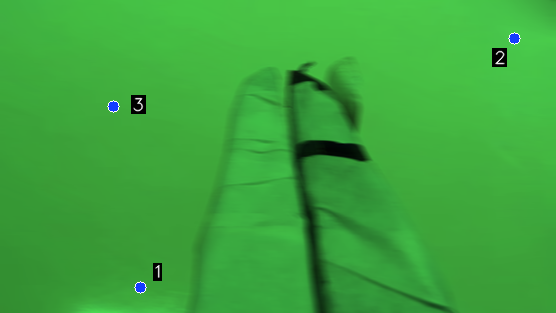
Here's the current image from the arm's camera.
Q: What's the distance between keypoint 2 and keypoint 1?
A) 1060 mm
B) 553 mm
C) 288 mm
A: C
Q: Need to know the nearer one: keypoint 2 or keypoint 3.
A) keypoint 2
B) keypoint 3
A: B
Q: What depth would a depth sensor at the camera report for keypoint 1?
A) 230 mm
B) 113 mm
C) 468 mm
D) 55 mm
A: A
